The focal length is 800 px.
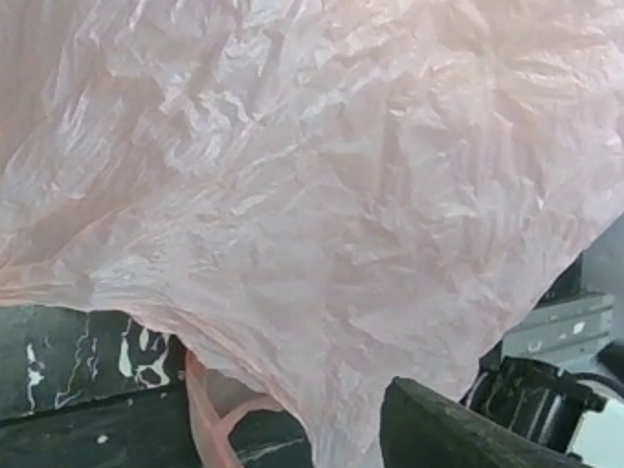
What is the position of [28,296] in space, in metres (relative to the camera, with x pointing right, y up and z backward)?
(-0.112, -0.024, -0.302)

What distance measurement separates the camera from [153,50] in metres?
0.290

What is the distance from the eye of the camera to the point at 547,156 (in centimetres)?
44.3

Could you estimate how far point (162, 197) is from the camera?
0.995ft

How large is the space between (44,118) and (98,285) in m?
0.068

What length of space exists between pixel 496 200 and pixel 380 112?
9.9 centimetres

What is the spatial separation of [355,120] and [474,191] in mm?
95

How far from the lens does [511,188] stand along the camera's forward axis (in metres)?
0.446

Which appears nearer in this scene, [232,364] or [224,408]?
[232,364]

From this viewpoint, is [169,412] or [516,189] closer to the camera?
[516,189]

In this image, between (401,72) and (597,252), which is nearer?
(401,72)

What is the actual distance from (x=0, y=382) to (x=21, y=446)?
4.6cm

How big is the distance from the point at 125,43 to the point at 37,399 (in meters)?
0.256

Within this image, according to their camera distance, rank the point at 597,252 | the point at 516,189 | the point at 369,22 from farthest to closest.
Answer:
the point at 597,252
the point at 516,189
the point at 369,22

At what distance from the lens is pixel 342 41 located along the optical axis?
32.9cm

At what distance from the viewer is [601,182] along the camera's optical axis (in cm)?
47.4

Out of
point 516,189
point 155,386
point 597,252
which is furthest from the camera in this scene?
point 597,252

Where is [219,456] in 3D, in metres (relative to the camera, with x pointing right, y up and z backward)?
(-0.064, -0.155, -0.543)

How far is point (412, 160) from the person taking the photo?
40.6cm

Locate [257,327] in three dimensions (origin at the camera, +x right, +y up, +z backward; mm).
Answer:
(-27, -46, -387)

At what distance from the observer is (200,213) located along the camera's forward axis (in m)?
0.325

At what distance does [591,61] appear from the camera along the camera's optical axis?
42.2cm

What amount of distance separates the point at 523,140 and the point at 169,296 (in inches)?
8.13
